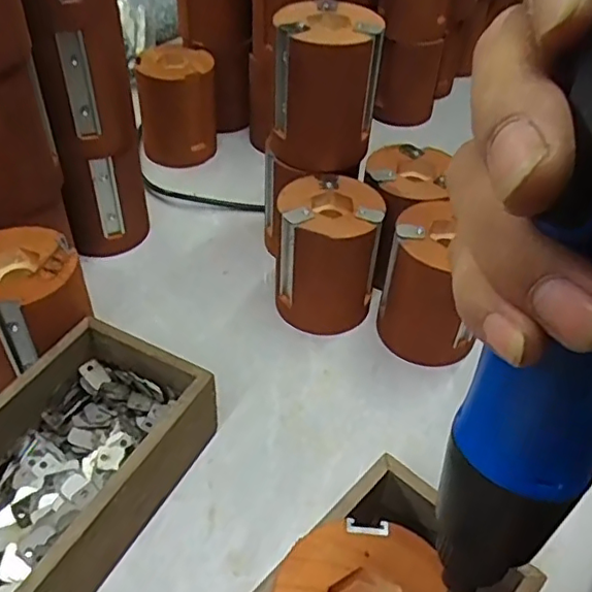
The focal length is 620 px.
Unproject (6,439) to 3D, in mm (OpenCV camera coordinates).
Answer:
(-178, 89, 379)

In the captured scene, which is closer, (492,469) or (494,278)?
(494,278)

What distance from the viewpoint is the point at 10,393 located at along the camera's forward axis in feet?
1.236

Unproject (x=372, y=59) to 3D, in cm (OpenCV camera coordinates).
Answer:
(5.6, -17.2, 44.7)

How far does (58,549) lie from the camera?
0.304 meters

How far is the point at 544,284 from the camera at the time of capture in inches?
4.89

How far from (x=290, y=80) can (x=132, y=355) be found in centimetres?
22.7

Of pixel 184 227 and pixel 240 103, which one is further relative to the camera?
pixel 240 103

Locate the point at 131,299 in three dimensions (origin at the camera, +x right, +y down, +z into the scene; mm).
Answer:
(-138, 3, 516)

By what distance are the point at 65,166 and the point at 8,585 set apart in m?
0.300

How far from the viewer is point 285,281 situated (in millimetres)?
490

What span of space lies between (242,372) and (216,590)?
0.529 ft

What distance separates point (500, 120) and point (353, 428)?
1.134ft

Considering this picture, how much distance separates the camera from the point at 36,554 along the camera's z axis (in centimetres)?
33.8

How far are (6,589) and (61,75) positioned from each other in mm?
332

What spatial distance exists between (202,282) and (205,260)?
3.0 centimetres

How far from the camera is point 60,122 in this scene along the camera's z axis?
1.497ft

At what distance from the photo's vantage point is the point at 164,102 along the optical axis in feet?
2.066

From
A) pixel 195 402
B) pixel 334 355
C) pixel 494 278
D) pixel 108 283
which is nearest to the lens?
pixel 494 278

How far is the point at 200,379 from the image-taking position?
0.380m

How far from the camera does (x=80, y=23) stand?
0.423 meters

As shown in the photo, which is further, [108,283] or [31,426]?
[108,283]

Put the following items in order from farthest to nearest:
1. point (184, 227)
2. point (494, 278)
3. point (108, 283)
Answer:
1. point (184, 227)
2. point (108, 283)
3. point (494, 278)
